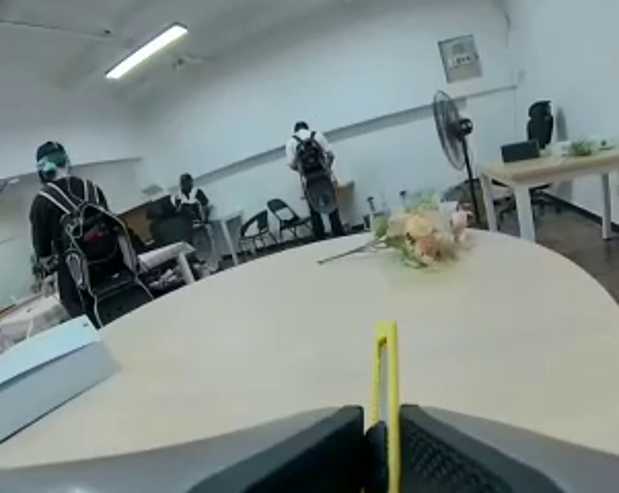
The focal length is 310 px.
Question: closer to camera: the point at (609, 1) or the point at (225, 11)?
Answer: The point at (609, 1)

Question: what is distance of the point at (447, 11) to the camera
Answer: ~3.19 metres

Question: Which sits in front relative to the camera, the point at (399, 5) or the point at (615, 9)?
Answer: The point at (615, 9)

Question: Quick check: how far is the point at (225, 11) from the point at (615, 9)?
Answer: ~4.13 metres

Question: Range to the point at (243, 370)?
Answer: ~0.35 metres

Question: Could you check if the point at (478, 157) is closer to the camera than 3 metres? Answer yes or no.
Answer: No

